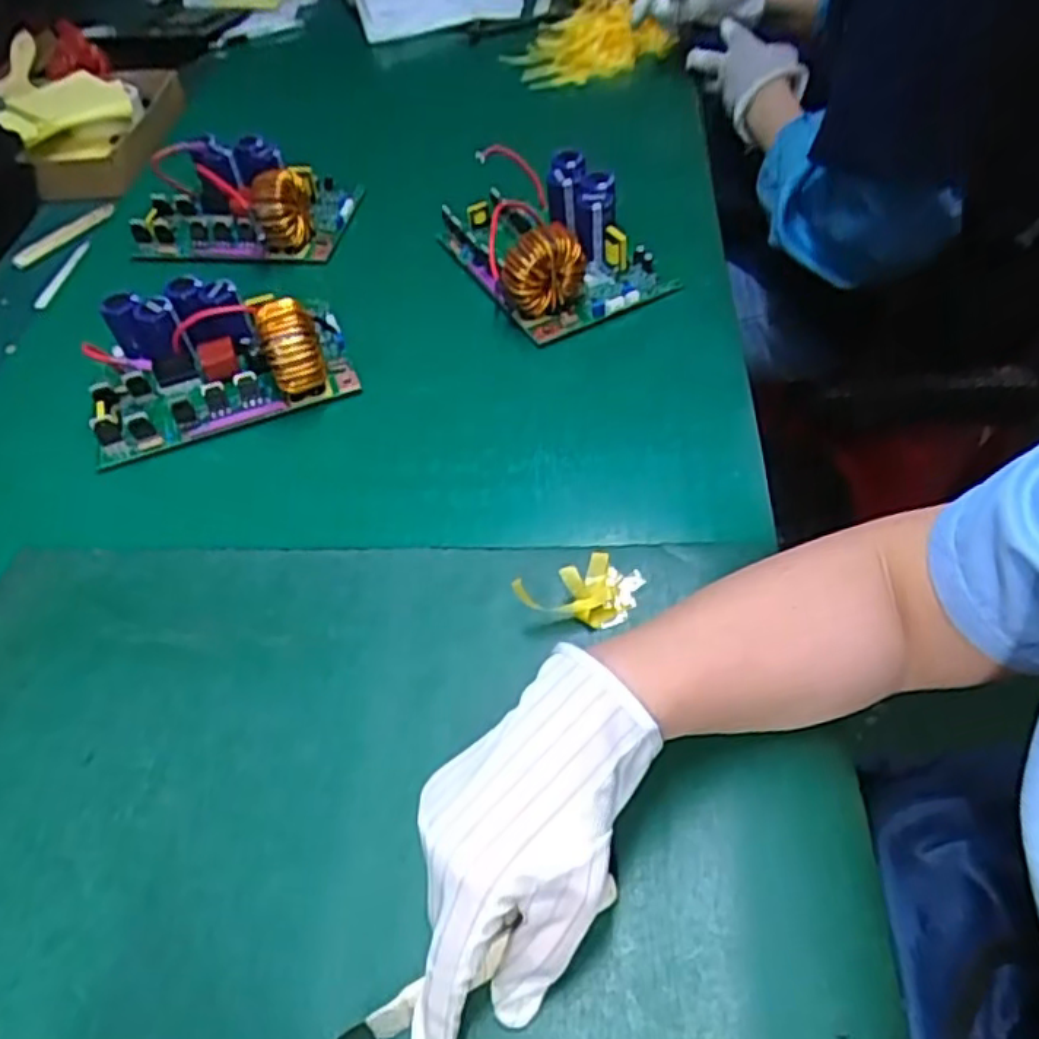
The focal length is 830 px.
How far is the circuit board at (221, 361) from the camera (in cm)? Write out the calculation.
Edge pixels: (90, 403), (340, 326)
Actual size ≈ 19.6 cm
Size in pixels = sqrt((340 - 90)^2 + (403 - 326)^2) = 262 px
Distance from the camera = focal length * actual size / size in pixels = 830 * 19.6 / 262 = 62.1 cm
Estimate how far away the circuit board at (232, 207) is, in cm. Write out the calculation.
Edge pixels: (151, 195), (361, 200)
Actual size ≈ 19.6 cm
Size in pixels = sqrt((361 - 151)^2 + (200 - 195)^2) = 210 px
Distance from the camera = focal length * actual size / size in pixels = 830 * 19.6 / 210 = 77.5 cm
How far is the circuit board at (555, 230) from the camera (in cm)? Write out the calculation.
Edge pixels: (488, 146), (597, 325)
Actual size ≈ 17.7 cm
Size in pixels = sqrt((597 - 488)^2 + (325 - 146)^2) = 210 px
Distance from the camera = focal length * actual size / size in pixels = 830 * 17.7 / 210 = 70.0 cm
